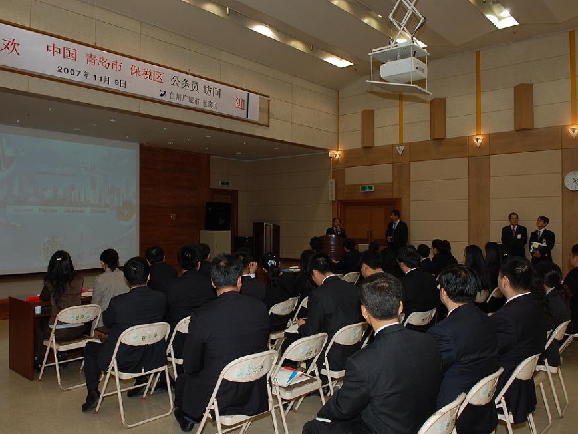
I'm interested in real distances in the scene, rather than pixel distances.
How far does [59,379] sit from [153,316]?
1.20 m

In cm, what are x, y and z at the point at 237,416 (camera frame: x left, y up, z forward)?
(29, -111, 246)

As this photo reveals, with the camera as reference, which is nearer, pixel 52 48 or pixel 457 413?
pixel 457 413

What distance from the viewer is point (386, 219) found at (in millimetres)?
11017

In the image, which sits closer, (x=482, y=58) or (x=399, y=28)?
(x=399, y=28)

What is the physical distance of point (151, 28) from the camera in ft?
25.0

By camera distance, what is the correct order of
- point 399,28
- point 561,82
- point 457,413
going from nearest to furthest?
1. point 457,413
2. point 399,28
3. point 561,82

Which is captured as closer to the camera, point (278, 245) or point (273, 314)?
point (273, 314)

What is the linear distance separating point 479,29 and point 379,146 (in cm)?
342

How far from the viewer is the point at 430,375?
1.84 m

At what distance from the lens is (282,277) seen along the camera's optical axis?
14.5 ft

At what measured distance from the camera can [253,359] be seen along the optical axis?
2372 millimetres

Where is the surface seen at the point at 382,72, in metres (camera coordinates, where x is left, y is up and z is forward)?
(-1.09, 1.68, 5.20)

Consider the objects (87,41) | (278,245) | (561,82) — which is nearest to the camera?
(87,41)

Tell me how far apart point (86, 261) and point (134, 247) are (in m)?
1.18

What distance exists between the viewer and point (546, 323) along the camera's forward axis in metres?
2.85

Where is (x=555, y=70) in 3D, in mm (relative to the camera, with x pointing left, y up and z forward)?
(-5231, 2885, 8796)

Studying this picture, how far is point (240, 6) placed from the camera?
24.6 ft

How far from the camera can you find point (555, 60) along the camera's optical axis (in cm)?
880

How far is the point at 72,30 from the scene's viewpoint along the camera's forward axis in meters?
6.52

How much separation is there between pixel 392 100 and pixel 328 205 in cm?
311

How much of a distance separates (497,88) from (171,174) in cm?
799

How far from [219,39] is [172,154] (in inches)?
161
